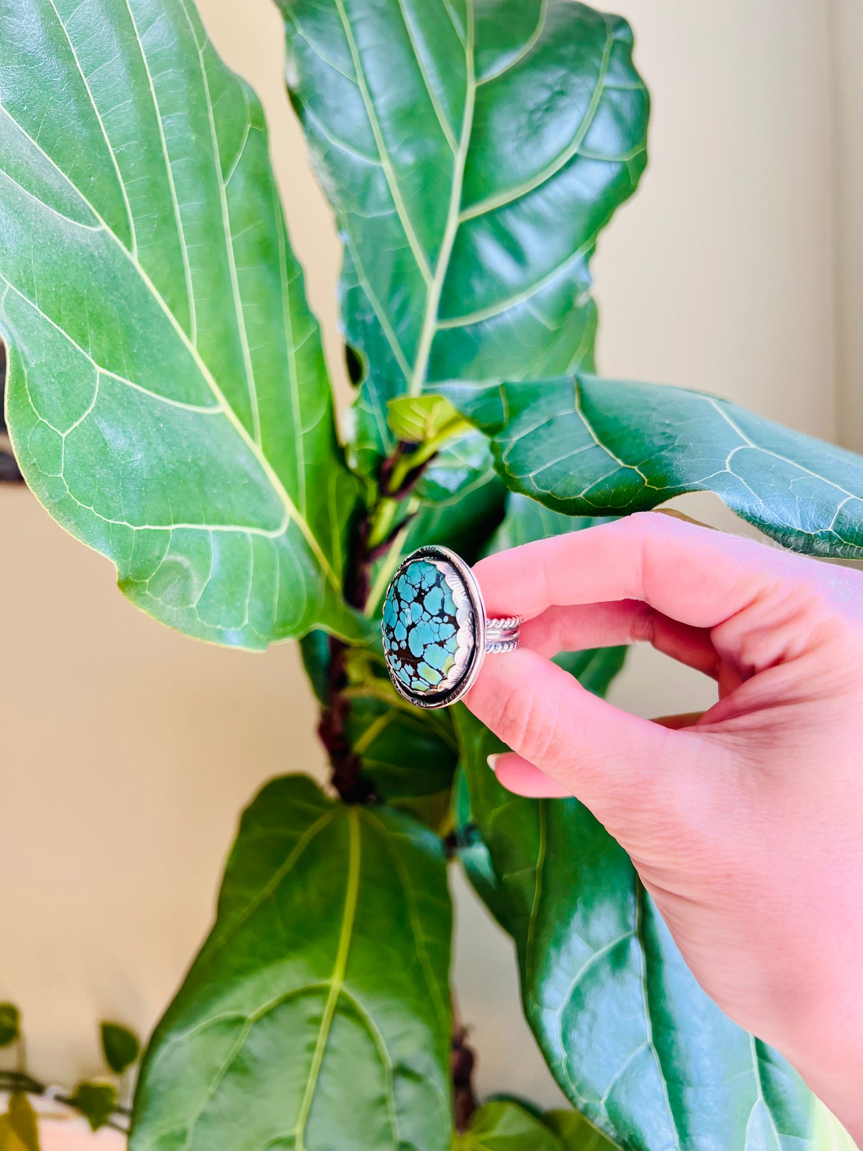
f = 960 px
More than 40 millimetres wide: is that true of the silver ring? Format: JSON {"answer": false}
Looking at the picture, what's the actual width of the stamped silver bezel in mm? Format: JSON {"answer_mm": 18}
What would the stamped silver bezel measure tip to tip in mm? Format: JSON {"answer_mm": 27}
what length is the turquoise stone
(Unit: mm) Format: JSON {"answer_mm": 24}
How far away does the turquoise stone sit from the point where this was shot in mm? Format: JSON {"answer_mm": 169}
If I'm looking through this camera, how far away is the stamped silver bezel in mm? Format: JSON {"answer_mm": 166}
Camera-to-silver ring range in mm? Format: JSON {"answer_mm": 168}
